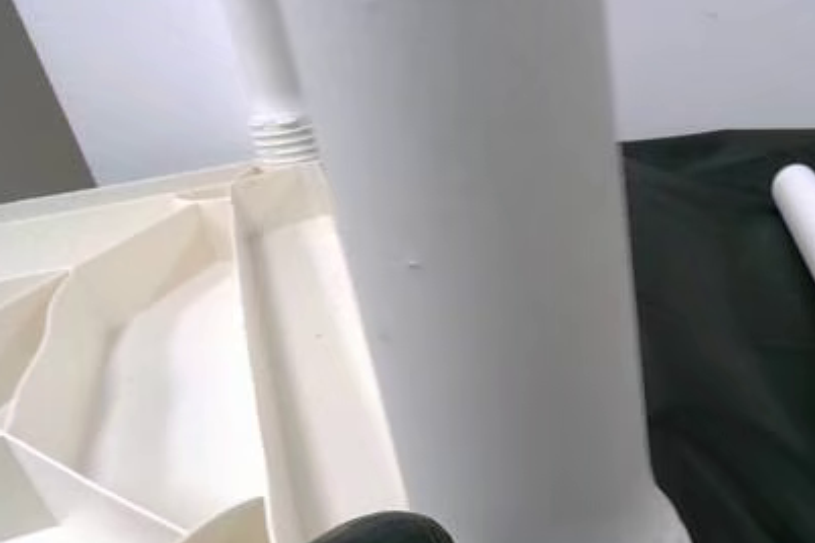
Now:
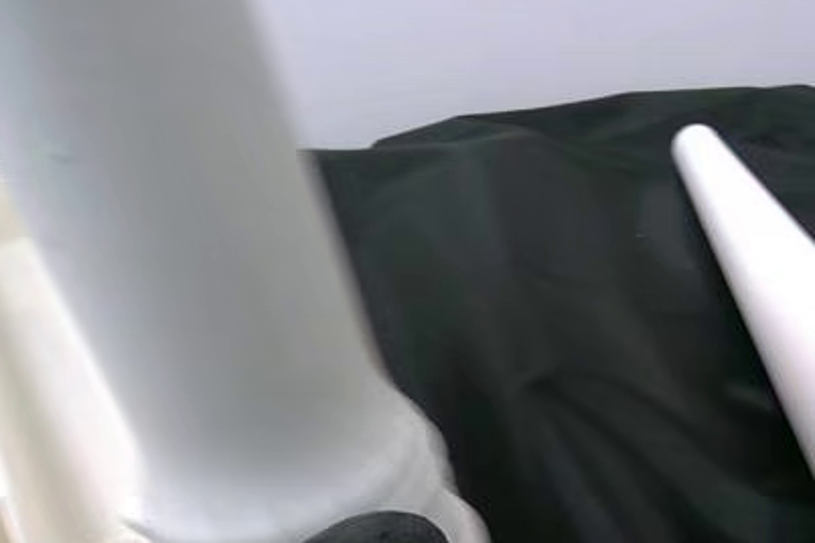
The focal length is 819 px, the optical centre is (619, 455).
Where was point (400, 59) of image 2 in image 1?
hidden
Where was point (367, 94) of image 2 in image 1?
hidden
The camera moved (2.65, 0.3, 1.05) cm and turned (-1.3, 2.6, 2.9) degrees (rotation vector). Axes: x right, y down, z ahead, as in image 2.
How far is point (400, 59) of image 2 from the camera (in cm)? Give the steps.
Same point in image 1: hidden, so can't triangulate
Estimated depth ≈ 47.4 cm
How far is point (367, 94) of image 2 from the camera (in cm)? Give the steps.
Same point in image 1: hidden, so can't triangulate
Estimated depth ≈ 48.3 cm
